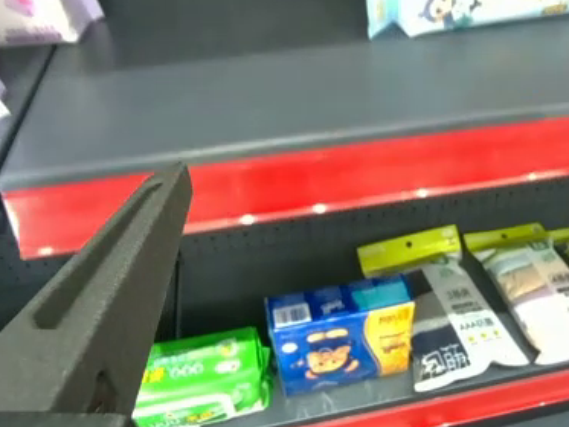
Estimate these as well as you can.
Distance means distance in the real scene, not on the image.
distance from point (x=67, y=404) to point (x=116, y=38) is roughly 435mm
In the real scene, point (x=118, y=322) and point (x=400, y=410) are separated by 585mm, point to point.
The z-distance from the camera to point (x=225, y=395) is 564mm.
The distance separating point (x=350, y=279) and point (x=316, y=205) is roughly 458mm.
